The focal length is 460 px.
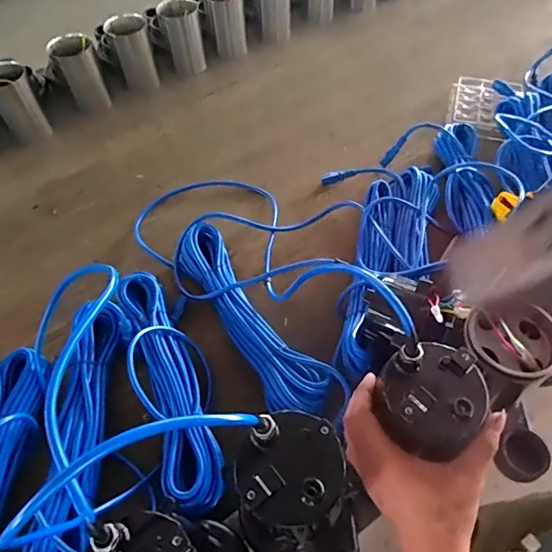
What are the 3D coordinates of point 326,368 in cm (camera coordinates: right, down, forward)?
(6.6, 12.0, 59.7)

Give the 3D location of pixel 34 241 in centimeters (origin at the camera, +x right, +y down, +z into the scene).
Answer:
(-42.9, -6.1, 81.9)

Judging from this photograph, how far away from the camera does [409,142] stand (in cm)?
90.3

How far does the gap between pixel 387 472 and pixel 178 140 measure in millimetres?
765

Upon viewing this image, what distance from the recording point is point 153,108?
0.998 m

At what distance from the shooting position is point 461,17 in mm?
1223

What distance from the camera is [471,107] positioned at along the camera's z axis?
94.3 centimetres

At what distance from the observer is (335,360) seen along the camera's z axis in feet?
2.051

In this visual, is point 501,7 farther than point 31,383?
Yes

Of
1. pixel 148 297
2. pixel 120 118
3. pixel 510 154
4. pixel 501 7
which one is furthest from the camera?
pixel 501 7

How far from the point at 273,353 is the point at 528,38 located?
112.9 cm

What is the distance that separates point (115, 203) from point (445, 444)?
2.314 feet

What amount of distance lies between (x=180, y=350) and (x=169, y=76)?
74.5 cm

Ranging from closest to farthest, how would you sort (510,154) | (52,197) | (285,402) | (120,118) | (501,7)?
(285,402), (510,154), (52,197), (120,118), (501,7)

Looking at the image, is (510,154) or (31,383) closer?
(31,383)

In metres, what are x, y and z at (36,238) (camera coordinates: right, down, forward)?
(-0.427, -0.067, 0.822)

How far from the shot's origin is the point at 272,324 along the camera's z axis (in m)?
0.680

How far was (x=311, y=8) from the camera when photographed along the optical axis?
1.178 m

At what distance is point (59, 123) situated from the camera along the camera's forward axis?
1.027 metres

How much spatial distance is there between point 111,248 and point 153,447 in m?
0.359

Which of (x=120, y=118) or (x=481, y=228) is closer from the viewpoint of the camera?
(x=481, y=228)

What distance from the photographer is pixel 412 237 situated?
728 mm

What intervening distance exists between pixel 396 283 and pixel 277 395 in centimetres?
20.4
